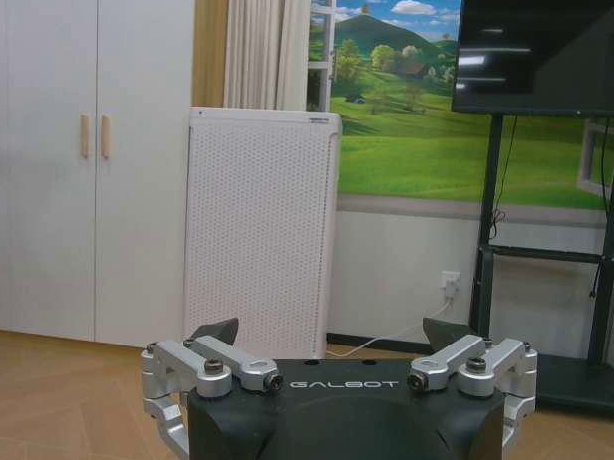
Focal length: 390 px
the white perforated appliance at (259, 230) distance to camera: 1465 millimetres
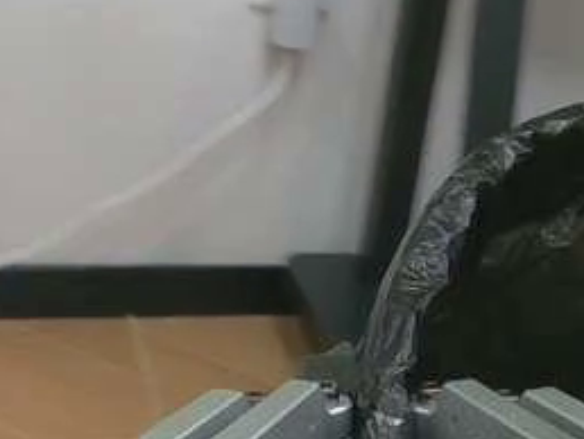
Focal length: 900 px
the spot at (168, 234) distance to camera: 984 millimetres
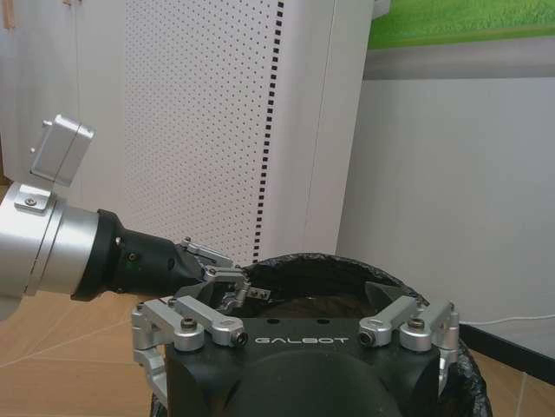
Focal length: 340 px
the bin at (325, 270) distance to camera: 322 millimetres
